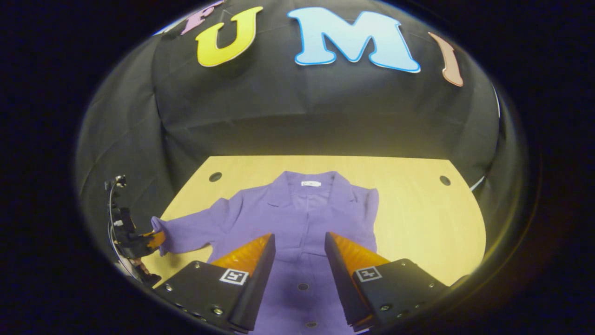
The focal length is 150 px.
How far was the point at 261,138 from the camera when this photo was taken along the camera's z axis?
53.9 cm

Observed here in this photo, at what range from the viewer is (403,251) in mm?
220

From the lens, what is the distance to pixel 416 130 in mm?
391

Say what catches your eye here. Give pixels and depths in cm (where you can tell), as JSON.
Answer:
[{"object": "wooden table", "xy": [418, 218], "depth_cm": 27.7}, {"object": "buttons", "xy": [303, 286]}, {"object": "purple collared garment", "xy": [302, 218], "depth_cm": 29.9}]

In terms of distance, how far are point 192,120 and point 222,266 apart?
716 millimetres

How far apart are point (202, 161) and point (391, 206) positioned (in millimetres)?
871

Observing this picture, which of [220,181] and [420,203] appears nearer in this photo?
[420,203]

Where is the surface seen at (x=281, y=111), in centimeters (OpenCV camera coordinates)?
(-5.3, -21.9, 44.9)

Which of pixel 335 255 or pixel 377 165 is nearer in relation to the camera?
pixel 335 255

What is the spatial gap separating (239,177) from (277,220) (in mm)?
264

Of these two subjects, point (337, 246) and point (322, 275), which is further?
point (322, 275)

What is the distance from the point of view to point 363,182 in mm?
421

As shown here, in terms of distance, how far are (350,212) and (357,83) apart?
390mm

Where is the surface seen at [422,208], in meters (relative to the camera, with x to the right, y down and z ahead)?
(0.347, 0.118, 0.297)

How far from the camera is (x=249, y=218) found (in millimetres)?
331

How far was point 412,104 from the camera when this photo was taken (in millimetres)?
328

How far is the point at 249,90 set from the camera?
1.346ft

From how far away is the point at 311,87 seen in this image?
0.373 m
